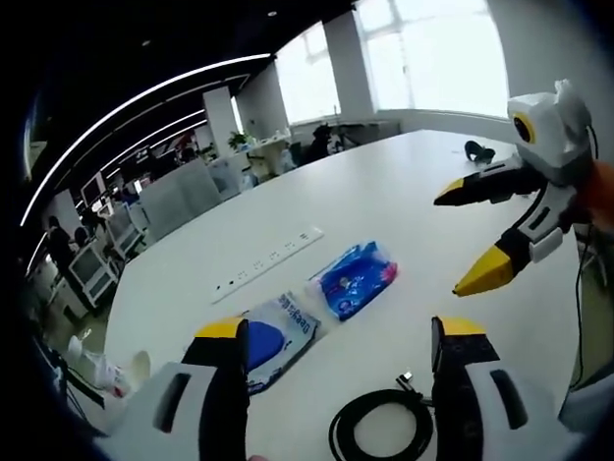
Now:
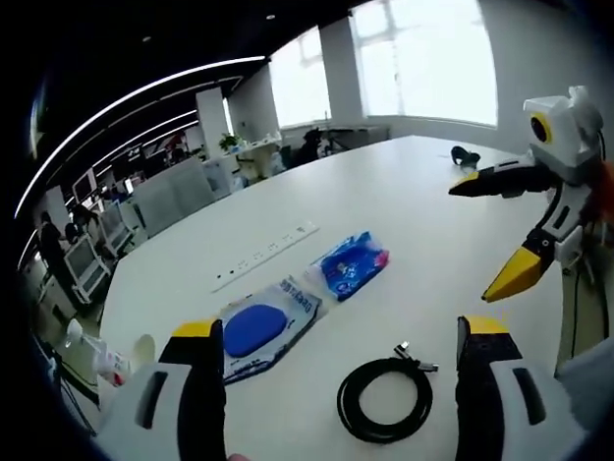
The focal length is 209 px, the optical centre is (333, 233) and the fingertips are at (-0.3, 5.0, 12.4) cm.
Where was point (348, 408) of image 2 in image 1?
[341, 440]
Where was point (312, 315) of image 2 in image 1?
[310, 336]
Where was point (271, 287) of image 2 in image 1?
[269, 302]
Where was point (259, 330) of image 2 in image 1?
[255, 351]
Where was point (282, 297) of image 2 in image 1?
[280, 315]
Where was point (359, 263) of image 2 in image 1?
[363, 278]
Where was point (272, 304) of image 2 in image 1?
[269, 322]
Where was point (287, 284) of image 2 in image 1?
[286, 300]
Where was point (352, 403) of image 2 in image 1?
[345, 435]
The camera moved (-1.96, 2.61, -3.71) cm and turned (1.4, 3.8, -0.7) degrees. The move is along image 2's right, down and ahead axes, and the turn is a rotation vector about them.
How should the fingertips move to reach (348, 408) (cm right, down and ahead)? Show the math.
Match in image 1: (341, 440)
Lens distortion: too large to triangulate
Estimated depth ≈ 17.0 cm
Right of the camera ≈ 1.7 cm
Down from the camera ≈ 19.3 cm
From the fingertips = (right, down, depth) - fingertips = (1.7, 19.3, 17.0) - (-0.3, 5.0, 12.4) = (2.0, 14.3, 4.6) cm
If I closed now, would that point be between the fingertips? no
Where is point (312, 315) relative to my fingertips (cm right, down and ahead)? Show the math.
Match in image 1: (310, 336)
Lens distortion: too large to triangulate
Estimated depth ≈ 28.6 cm
Right of the camera ≈ -3.0 cm
Down from the camera ≈ 11.8 cm
From the fingertips = (right, down, depth) - fingertips = (-3.0, 11.8, 28.6) - (-0.3, 5.0, 12.4) = (-2.7, 6.8, 16.2) cm
If I closed now, would that point be between the fingertips? no
